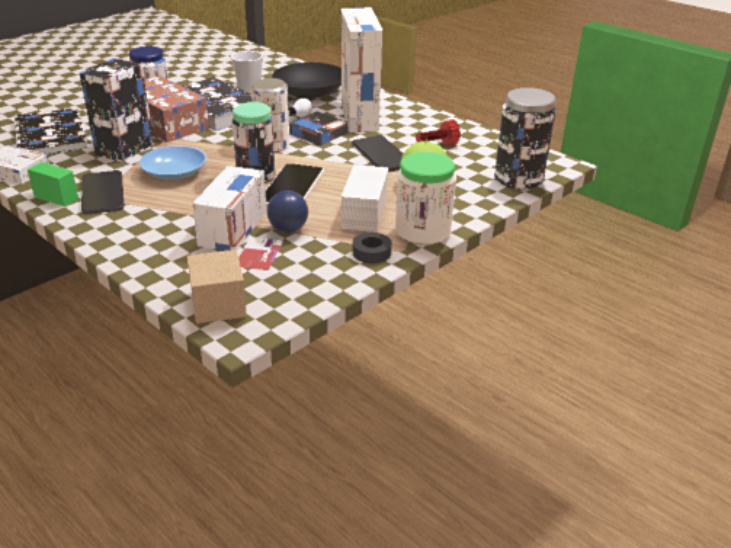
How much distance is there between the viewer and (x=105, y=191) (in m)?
1.328

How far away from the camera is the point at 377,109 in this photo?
5.080 ft

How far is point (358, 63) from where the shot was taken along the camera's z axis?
4.897 feet

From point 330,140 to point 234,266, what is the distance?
556 millimetres

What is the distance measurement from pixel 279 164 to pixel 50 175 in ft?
1.309

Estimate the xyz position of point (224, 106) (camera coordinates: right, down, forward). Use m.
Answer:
(-0.287, -0.338, 1.593)

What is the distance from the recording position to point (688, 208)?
8.887 ft

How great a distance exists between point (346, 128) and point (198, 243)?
1.582ft

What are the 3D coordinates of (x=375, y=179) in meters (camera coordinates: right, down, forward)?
(0.015, -0.151, 1.269)

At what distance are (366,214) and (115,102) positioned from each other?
1.692ft

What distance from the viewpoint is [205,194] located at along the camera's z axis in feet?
3.882

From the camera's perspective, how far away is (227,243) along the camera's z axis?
46.52 inches

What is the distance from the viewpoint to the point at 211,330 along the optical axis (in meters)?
1.024

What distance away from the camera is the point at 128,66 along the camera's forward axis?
1.409 meters

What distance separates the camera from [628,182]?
2801mm

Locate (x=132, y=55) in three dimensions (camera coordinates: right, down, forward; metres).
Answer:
(-0.490, -0.458, 1.648)
